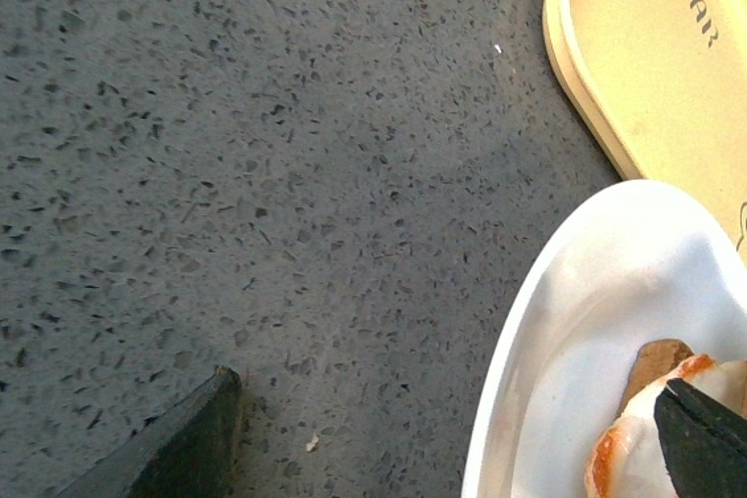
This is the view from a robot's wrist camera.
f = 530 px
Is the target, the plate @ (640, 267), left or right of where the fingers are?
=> Right.
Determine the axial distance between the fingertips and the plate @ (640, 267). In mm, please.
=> 67 mm.
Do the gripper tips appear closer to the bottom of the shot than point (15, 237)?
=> Yes.
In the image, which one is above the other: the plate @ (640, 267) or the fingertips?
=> The plate @ (640, 267).
